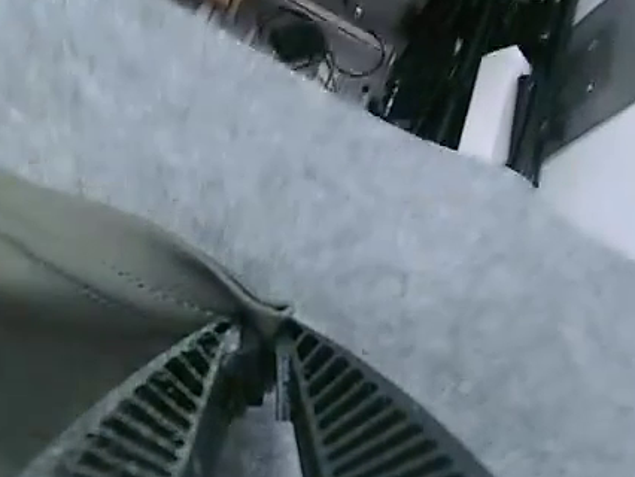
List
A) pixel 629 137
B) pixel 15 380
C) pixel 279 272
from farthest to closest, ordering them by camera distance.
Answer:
pixel 629 137 → pixel 279 272 → pixel 15 380

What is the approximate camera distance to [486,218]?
32.5cm

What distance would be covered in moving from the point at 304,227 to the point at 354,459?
0.202 metres

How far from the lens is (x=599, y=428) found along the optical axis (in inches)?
12.12

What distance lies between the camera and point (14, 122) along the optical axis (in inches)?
10.81

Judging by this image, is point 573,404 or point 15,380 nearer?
point 15,380

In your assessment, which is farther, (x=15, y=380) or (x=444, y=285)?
(x=444, y=285)

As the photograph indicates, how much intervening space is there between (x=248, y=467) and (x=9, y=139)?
0.526 feet

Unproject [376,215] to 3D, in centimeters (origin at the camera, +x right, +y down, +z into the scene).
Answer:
(2.7, -1.0, 30.7)

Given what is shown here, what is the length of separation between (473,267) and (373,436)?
0.223 metres

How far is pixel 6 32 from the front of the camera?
0.286 metres

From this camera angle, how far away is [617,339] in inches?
12.84

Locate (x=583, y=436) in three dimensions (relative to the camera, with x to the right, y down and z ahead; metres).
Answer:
(0.117, 0.087, 0.303)

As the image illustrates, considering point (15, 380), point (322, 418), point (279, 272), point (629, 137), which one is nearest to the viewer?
point (322, 418)

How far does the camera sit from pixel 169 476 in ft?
0.298

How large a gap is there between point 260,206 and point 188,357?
0.575ft

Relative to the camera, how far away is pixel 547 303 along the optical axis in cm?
31.9

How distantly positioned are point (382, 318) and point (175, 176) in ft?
0.350

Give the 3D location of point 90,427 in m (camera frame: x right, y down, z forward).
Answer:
(-0.033, 0.027, 0.097)

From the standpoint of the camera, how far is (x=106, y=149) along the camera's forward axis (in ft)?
0.921

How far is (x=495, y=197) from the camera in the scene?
0.331 meters
